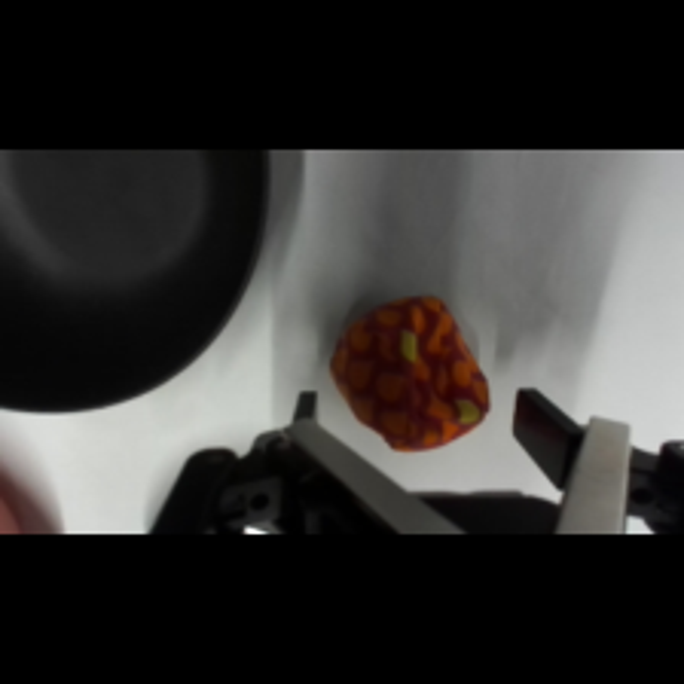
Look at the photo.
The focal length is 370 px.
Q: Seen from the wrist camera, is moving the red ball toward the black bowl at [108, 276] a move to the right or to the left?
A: left
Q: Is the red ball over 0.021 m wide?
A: yep
